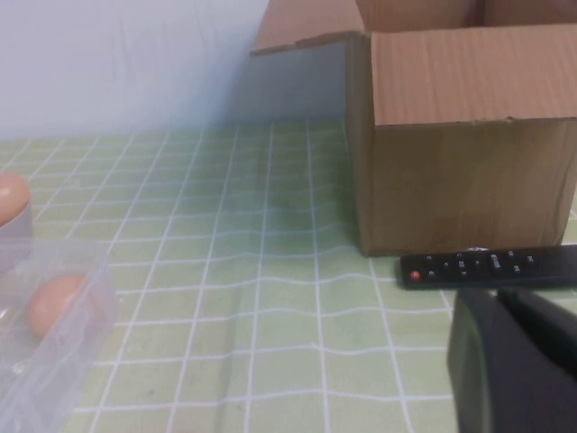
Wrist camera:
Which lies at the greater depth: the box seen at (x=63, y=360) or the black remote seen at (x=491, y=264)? black remote
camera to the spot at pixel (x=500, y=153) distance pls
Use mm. 389
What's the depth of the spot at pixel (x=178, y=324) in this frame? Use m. 0.403
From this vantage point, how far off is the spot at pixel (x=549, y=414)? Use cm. 6.6
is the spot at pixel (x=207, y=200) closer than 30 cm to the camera no
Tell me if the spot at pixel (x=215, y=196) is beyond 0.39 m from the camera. yes
